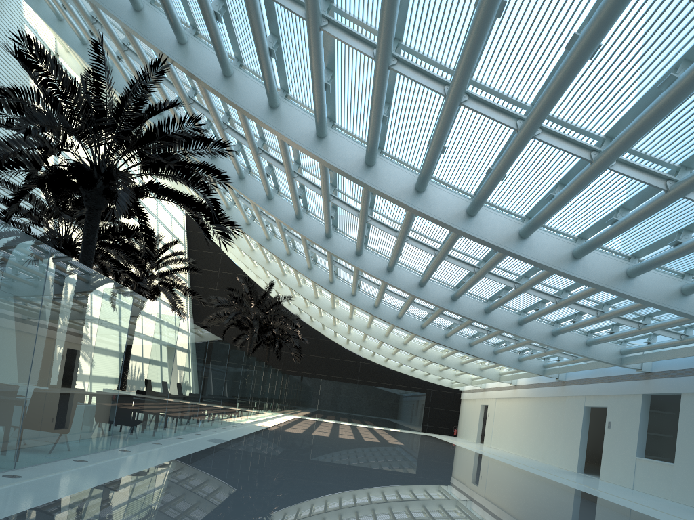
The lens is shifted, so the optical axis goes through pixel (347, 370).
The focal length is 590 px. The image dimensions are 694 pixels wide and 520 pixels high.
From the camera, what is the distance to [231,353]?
740 inches

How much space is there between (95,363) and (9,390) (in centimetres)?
216

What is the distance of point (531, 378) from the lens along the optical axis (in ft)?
85.2

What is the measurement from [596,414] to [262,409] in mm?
16292

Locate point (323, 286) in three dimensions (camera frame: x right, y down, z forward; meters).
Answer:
(-0.88, -3.11, 22.12)

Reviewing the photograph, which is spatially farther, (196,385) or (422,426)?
(422,426)

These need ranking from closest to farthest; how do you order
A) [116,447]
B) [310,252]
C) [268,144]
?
[116,447], [268,144], [310,252]

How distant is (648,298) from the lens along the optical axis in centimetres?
991

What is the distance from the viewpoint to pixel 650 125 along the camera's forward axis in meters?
5.89

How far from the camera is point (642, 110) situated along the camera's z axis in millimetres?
6318

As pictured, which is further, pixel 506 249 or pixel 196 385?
pixel 196 385

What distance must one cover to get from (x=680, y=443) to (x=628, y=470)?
2518 millimetres

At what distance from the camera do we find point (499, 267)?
13080mm

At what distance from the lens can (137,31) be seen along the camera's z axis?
33.0 feet

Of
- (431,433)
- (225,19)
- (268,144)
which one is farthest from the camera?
(431,433)

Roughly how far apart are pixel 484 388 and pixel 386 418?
7527 millimetres

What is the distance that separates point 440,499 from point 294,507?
127 inches

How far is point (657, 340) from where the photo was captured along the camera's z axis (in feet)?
51.8

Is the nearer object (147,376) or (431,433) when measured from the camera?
(147,376)

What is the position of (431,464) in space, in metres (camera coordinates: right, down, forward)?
(2.29, 2.56, 16.03)

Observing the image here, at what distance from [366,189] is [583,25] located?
16.4ft

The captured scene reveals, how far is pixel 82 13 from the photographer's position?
1295 centimetres

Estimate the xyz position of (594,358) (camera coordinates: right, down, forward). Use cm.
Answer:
(669, -31, 1596)
